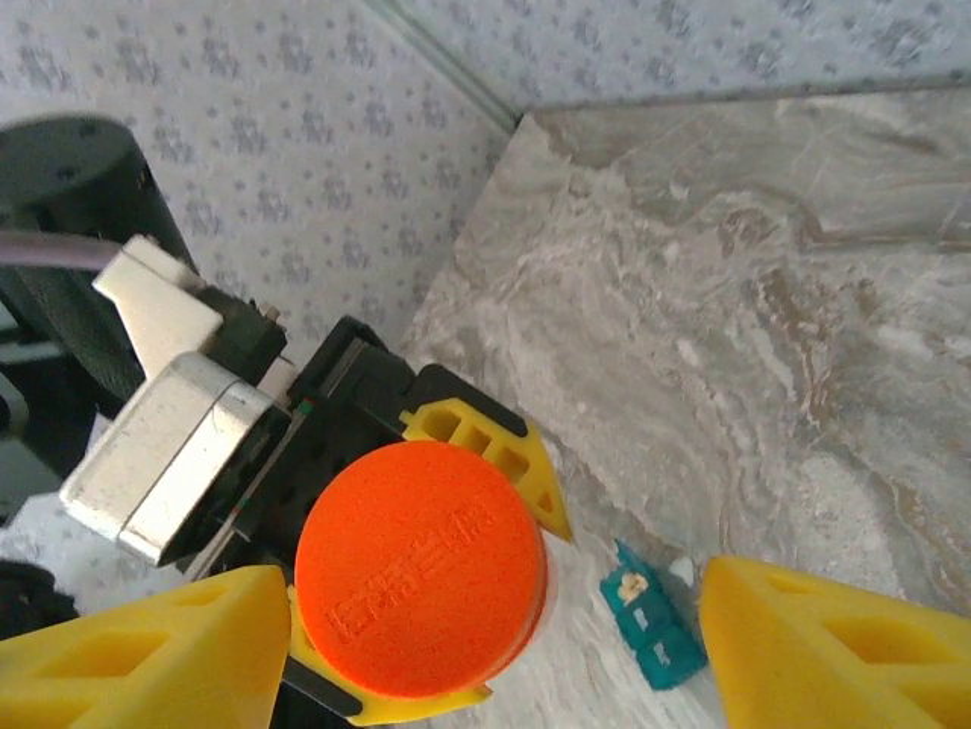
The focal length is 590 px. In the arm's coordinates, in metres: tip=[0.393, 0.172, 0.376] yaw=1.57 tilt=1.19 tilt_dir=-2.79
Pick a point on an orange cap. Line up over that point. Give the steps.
Orange cap: pixel (422, 553)
Going straight down, the gripper lands at: (944, 717)
Error right in the image ≈ -0.021 m
Error up in the image ≈ 0.011 m
Image right, in the arm's axes = (cos(yaw), sin(yaw)) = (cos(1.57), sin(1.57)) = (0.001, 1.000)
Image up, in the arm's axes = (-sin(yaw), cos(yaw)) = (-1.000, 0.001)
Move = error right × image right + error up × image up = -0.021 × (0.001, 1.000) + 0.011 × (-1.000, 0.001) = (-0.011, -0.021) m
Target = tip + move = (0.393, 0.172) + (-0.011, -0.021) = (0.382, 0.151) m
Length of the move = √((-0.011)² + (-0.021)²) = 0.024 m
Lined up before the move (within 0.02 m)? 0.024 ≥ 0.02, so no
